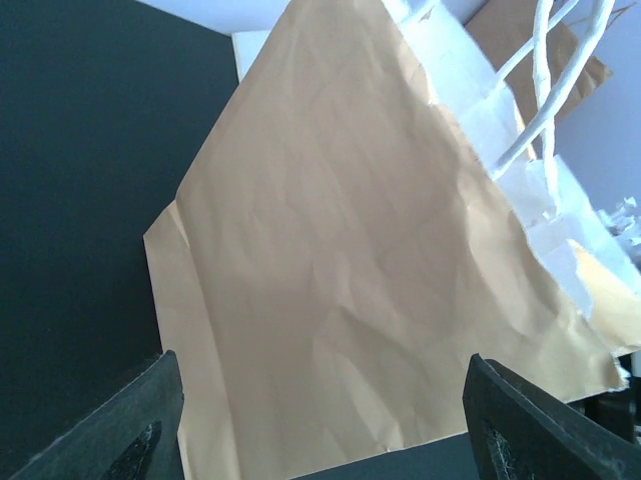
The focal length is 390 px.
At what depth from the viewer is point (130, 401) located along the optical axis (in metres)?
0.072

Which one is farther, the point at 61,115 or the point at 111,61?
the point at 111,61

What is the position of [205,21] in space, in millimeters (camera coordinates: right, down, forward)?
(-177, -338, 595)

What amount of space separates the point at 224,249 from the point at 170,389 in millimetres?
156

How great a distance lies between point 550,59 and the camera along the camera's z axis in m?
0.606

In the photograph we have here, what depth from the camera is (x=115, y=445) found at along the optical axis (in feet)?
0.222

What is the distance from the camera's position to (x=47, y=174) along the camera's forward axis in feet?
1.048

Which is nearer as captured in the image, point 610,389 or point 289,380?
point 610,389

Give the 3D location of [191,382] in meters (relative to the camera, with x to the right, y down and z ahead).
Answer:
(-0.093, 0.100, 0.280)

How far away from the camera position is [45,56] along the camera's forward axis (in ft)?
1.251

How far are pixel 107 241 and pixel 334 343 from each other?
0.786 ft

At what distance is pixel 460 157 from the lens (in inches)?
4.72

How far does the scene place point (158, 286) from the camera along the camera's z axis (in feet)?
1.042

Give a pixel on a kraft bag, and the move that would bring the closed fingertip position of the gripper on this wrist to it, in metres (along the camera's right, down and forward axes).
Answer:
(342, 251), offset (0.008, -0.029, 0.069)

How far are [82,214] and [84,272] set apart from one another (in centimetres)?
5.3

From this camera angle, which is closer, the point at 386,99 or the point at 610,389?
the point at 610,389

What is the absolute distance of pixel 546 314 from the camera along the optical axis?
0.341 feet

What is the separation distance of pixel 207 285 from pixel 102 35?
0.365 metres
